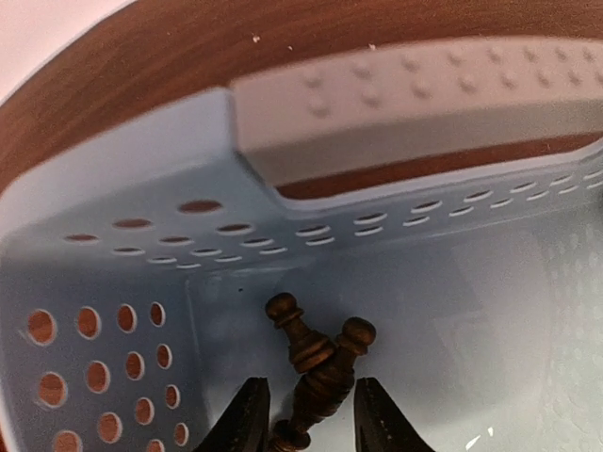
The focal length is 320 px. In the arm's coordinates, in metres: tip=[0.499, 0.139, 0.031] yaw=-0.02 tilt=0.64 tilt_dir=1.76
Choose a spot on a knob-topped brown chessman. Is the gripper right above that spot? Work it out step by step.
Knob-topped brown chessman: pixel (311, 348)
Going straight down, the gripper lands at: (313, 389)
Error right in the picture: about 0.000 m
Error up in the picture: about 0.015 m
Picture right, in the arm's axes = (cos(yaw), sin(yaw)) = (cos(-0.02), sin(-0.02)) = (1.000, -0.020)
Picture up, in the arm's axes = (-sin(yaw), cos(yaw)) = (0.020, 1.000)
Move = error right * picture right + error up * picture up = 0.000 * (1.000, -0.020) + 0.015 * (0.020, 1.000) = (0.000, 0.015) m
Target = tip + move = (0.499, 0.139) + (0.000, 0.015) = (0.499, 0.154) m
Length of the move = sqrt(0.000^2 + 0.015^2) = 0.015 m
Lined up (within 0.02 m)? 0.015 < 0.02, so yes
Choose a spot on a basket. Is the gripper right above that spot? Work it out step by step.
Basket: pixel (154, 235)
Going straight down, the gripper lands at: (313, 389)
Error right in the picture: about -0.027 m
Error up in the picture: about 0.045 m
Picture right, in the arm's axes = (cos(yaw), sin(yaw)) = (cos(-0.02), sin(-0.02)) = (1.000, -0.020)
Picture up, in the arm's axes = (-sin(yaw), cos(yaw)) = (0.020, 1.000)
Move = error right * picture right + error up * picture up = -0.027 * (1.000, -0.020) + 0.045 * (0.020, 1.000) = (-0.026, 0.046) m
Target = tip + move = (0.499, 0.139) + (-0.026, 0.046) = (0.473, 0.185) m
Length of the move = sqrt((-0.026)^2 + 0.046^2) = 0.053 m
Lined up (within 0.02 m)? 0.053 >= 0.02, so no
